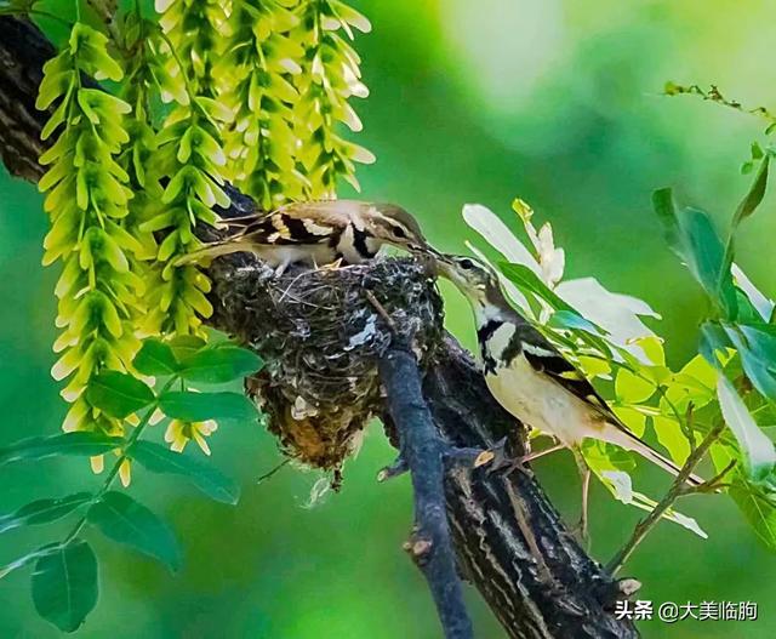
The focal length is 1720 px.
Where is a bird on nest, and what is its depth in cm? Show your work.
Pixel: (319, 234)
Endpoints: (178, 261), (418, 227)
Span in the image = √((418 − 178)² + (261 − 227)²) = 242 px
Physical span ≈ 12.8 cm
Distance from the camera = focal length × physical span ÷ span in the image = 1720 × 12.8 ÷ 242 = 91.0 cm
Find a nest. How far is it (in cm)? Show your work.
Pixel: (323, 344)
Endpoints: (260, 403), (412, 260)
Span in the image = √((412 − 260)² + (403 − 260)²) = 209 px
Physical span ≈ 10.3 cm
Distance from the camera = focal length × physical span ÷ span in the image = 1720 × 10.3 ÷ 209 = 84.8 cm
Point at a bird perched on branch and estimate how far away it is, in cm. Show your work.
Pixel: (538, 376)
Endpoints: (439, 257), (691, 483)
Span in the image = √((691 − 439)² + (483 − 257)²) = 338 px
Physical span ≈ 15.8 cm
Distance from the camera = focal length × physical span ÷ span in the image = 1720 × 15.8 ÷ 338 = 80.4 cm
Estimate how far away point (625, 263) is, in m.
1.186
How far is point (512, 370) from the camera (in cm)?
79.8
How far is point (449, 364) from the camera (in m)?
0.833
